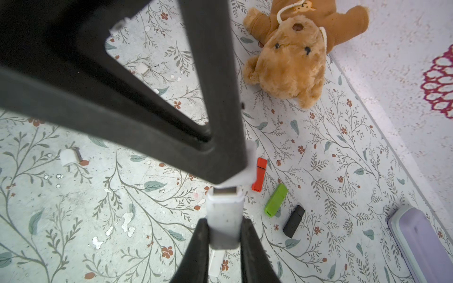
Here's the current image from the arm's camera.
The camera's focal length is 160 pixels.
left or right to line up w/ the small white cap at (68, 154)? Left.
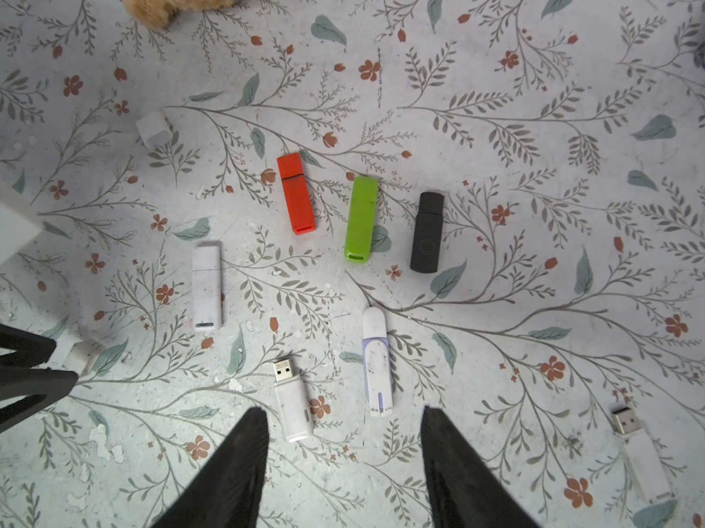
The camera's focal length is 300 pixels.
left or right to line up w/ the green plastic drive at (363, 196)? Right.
